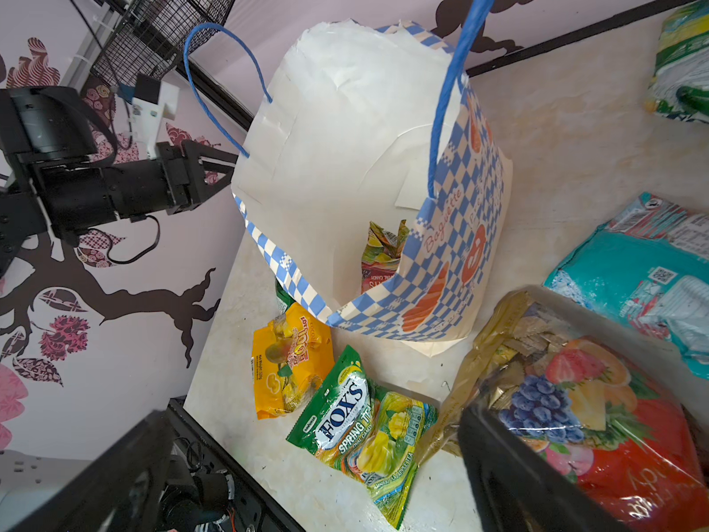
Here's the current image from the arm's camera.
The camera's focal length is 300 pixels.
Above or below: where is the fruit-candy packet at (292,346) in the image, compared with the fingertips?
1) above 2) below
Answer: 1)
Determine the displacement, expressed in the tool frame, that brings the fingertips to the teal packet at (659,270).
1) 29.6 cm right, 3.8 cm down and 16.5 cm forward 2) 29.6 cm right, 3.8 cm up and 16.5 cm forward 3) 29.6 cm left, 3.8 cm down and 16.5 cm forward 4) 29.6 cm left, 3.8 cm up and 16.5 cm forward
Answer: 1)
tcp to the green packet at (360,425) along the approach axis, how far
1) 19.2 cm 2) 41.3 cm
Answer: 1)
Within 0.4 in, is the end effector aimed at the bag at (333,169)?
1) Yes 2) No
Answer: 2)
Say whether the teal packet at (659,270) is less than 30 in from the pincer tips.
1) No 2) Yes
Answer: 2)
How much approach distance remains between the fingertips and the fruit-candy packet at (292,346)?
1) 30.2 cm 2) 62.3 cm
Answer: 1)
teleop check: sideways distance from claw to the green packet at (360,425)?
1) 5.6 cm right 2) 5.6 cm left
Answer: 1)
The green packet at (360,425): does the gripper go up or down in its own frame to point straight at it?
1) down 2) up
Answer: 1)
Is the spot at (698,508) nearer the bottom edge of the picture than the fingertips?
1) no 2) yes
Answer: 2)
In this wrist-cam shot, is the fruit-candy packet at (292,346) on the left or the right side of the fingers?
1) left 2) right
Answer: 1)
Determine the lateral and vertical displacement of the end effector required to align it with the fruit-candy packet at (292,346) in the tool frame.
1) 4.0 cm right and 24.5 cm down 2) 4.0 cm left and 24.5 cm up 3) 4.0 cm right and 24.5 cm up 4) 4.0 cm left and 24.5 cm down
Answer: 4)
